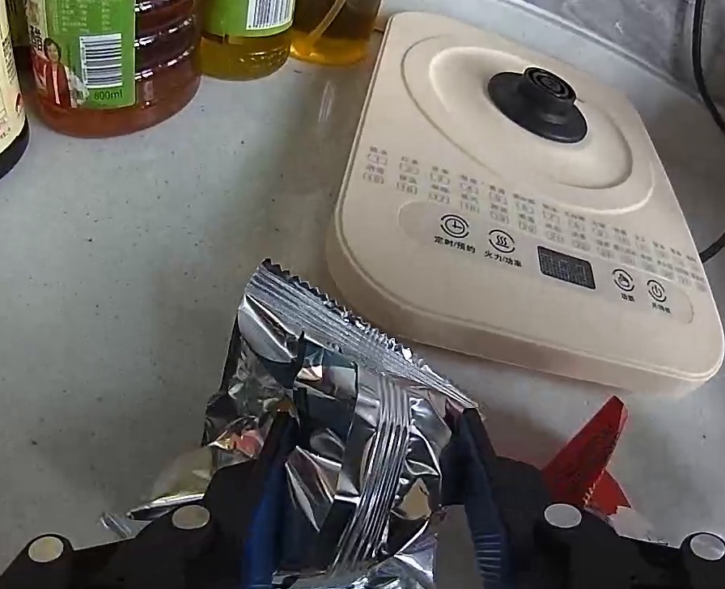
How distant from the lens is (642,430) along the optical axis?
6.56 inches

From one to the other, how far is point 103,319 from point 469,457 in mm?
117

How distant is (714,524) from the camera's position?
0.487ft

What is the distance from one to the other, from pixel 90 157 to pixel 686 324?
25.1 centimetres

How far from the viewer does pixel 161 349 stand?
14.4 cm

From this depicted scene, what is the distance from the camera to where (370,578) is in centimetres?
9.9

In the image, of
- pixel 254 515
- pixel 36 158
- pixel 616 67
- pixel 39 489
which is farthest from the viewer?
pixel 616 67

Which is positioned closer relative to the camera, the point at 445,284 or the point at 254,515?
the point at 254,515

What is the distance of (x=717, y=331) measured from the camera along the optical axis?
170 millimetres

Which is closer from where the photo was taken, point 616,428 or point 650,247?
point 616,428

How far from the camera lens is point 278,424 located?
0.104 meters

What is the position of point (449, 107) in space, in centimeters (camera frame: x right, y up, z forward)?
(3.8, 8.3, 20.7)

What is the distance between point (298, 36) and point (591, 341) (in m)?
0.208

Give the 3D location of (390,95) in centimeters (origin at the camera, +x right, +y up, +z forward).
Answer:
(1.2, 8.4, 20.0)

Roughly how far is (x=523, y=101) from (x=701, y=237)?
0.139m

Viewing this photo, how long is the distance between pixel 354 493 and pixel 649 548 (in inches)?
2.29

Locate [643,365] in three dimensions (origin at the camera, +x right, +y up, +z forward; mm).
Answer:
(96, -24, 151)

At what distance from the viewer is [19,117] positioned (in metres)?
0.160

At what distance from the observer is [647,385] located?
15.7cm

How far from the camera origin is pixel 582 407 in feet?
0.541

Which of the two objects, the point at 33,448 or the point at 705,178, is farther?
the point at 705,178

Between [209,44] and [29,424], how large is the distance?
18.4cm

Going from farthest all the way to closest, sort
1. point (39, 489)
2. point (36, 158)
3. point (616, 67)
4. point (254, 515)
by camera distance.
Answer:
point (616, 67) > point (36, 158) > point (39, 489) > point (254, 515)
